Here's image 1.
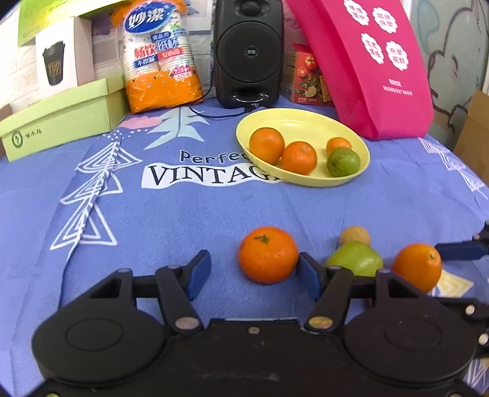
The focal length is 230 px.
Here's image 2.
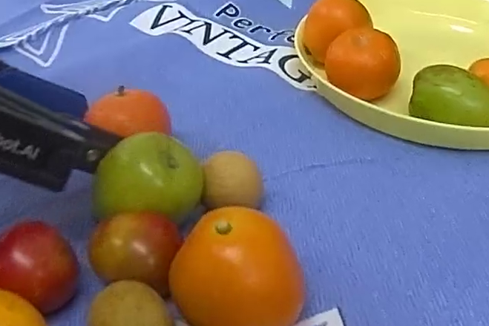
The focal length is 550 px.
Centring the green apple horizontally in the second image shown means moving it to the right.
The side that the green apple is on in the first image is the right.
